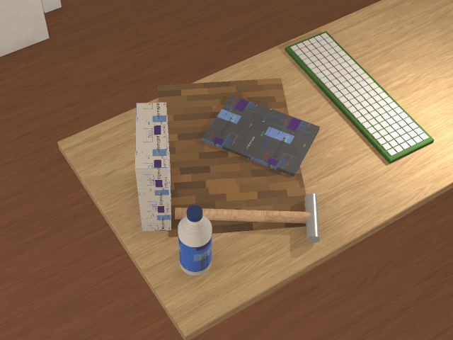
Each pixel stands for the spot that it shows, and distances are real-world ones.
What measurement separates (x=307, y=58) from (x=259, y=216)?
516mm

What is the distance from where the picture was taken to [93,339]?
7.147 feet

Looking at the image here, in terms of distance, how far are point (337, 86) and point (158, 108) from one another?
0.536 m

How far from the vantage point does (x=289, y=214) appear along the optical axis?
1.563m

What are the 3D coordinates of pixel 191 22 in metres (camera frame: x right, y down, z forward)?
(-0.145, -0.612, 3.058)

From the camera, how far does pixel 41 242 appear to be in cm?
238.1

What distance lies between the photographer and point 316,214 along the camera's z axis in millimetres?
1569

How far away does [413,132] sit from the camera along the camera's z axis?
1.730 metres

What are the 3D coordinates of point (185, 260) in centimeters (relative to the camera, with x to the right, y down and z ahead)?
(-8.2, 17.9, 146.3)

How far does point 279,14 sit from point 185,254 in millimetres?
1874

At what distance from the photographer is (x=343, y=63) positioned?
1.867 meters

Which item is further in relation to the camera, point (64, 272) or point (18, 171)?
point (18, 171)

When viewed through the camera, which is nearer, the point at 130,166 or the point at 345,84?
the point at 130,166

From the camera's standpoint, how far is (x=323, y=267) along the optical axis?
7.708 feet

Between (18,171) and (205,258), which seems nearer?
(205,258)

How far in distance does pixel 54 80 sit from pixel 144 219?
146.7cm

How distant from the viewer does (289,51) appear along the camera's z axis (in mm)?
1895
